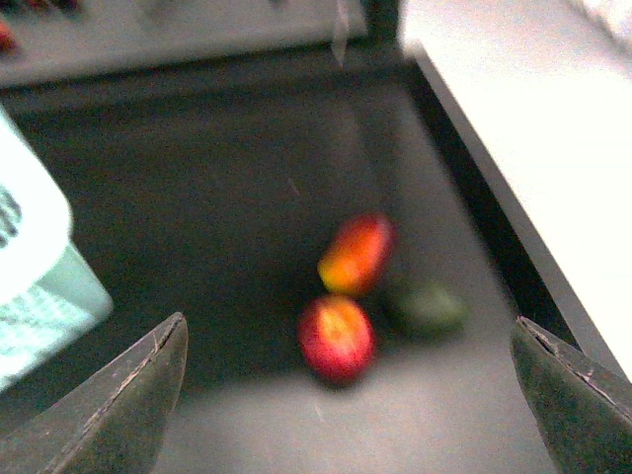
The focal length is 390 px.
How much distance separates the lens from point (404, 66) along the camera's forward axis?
712 millimetres

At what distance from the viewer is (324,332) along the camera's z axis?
394 millimetres

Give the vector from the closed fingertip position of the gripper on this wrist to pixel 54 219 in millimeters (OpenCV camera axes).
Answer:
(-157, -35, 121)

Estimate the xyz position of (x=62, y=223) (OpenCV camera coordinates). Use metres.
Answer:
(-0.146, -0.010, 0.224)

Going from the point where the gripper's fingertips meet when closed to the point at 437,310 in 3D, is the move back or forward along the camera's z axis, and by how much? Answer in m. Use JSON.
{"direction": "forward", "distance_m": 0.321}

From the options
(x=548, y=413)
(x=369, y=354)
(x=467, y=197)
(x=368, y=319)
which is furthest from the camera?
(x=467, y=197)

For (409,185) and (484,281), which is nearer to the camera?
(484,281)

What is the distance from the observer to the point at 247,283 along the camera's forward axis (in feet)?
1.656

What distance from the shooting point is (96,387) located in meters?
0.071

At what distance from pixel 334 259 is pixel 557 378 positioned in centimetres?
39.4

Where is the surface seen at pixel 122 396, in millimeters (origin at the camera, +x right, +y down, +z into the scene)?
(-35, 28, 71)

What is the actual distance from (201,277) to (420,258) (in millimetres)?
287

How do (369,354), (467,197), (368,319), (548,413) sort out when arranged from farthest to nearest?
(467,197) > (368,319) > (369,354) > (548,413)

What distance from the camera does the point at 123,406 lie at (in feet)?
0.233

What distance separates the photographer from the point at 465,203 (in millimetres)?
573

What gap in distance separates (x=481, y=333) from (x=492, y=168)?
0.222 metres

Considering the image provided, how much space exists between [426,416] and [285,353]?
0.163 m

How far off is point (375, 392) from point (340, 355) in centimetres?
7.4

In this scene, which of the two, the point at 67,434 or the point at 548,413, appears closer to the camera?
the point at 67,434

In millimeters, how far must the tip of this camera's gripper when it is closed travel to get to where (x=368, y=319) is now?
377

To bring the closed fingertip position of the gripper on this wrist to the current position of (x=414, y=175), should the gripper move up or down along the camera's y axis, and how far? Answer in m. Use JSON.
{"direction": "up", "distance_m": 0.127}

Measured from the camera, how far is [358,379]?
0.427 meters

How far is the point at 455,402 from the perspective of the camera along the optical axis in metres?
0.409

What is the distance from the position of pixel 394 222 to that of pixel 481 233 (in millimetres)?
118

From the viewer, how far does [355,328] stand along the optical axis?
0.395 metres

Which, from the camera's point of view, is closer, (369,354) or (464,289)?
(369,354)

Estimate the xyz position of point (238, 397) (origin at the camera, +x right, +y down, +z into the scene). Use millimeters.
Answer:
(-84, 168, 422)
